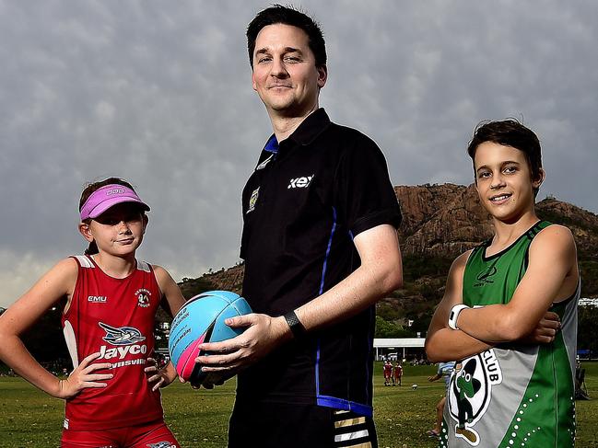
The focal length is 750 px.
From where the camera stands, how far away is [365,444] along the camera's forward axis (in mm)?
3160

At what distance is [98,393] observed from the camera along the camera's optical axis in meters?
4.48

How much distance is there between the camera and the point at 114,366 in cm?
454

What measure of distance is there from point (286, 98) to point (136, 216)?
1.71 m

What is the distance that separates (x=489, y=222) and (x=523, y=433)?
1225 mm

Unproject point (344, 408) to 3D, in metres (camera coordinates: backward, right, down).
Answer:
(-3.17, 0.19, 0.79)

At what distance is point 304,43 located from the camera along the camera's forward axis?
363 centimetres

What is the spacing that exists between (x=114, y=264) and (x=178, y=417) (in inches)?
554

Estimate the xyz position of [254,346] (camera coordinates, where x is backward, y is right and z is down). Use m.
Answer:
(-2.94, -0.17, 0.48)

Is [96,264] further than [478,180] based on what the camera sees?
Yes

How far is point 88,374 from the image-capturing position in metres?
4.46

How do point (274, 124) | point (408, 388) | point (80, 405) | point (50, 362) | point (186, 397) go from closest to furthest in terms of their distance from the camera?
1. point (274, 124)
2. point (80, 405)
3. point (186, 397)
4. point (408, 388)
5. point (50, 362)

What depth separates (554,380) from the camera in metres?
3.60

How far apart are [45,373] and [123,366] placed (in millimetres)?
554

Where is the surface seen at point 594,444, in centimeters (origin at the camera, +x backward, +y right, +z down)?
(-1260, 499, 373)

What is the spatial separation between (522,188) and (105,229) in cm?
256

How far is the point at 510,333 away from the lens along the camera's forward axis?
3.52 metres

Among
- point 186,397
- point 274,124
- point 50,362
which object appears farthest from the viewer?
point 50,362

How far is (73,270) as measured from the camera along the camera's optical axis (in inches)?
184

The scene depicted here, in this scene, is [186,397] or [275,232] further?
[186,397]

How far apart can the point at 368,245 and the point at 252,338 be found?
62 cm

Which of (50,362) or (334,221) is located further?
(50,362)

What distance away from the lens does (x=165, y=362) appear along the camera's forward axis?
16.7 feet
